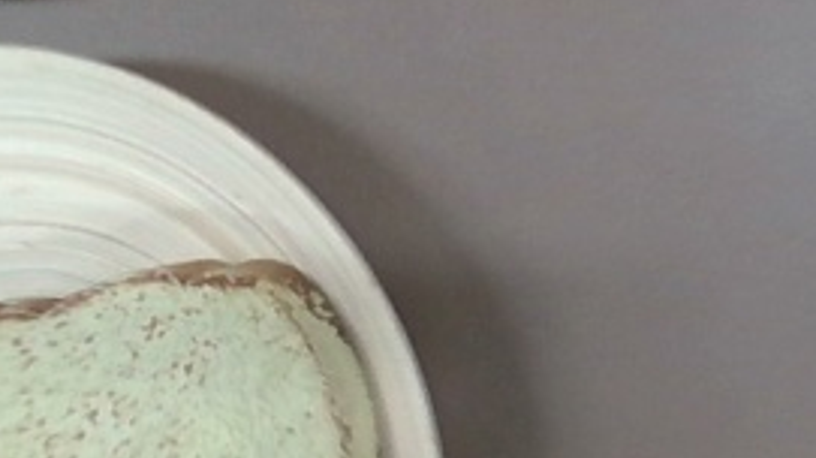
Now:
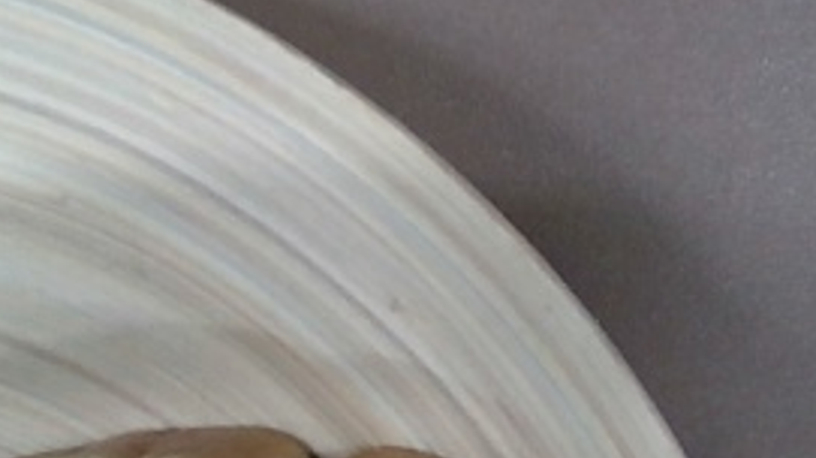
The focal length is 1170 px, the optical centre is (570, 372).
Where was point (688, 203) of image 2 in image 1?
[380, 144]
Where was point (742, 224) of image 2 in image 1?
[405, 151]
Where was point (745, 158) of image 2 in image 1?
[402, 121]
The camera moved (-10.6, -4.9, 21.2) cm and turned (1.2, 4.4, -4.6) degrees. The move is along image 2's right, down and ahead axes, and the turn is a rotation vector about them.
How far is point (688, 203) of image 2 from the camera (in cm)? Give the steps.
In image 1: (380, 144)
Lens distortion: small
Without the rotation = (380, 144) rotated by (-1.2, -4.4, 4.6) degrees = (306, 148)
Parallax in x = 306 − 688 = -382 px
Pixels from centre = 306 − 570 = -264 px
Depth = (focal length × move right − pixels from centre × move ahead) ÷ parallax = (1170 × (-10.6) − (-264) × 21.2) ÷ (-382) = (-12402 − (-5596.8)) ÷ (-382) = -6805.2 ÷ (-382) = 17.8 cm
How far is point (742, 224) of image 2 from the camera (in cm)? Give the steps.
In image 1: (405, 151)
Lens distortion: small
Without the rotation = (405, 151) rotated by (-1.2, -4.4, 4.6) degrees = (331, 157)
Parallax in x = 331 − 742 = -411 px
Pixels from centre = 331 − 570 = -239 px
Depth = (focal length × move right − pixels from centre × move ahead) ÷ parallax = (1170 × (-10.6) − (-239) × 21.2) ÷ (-411) = (-12402 − (-5066.8)) ÷ (-411) = -7335.2 ÷ (-411) = 17.8 cm
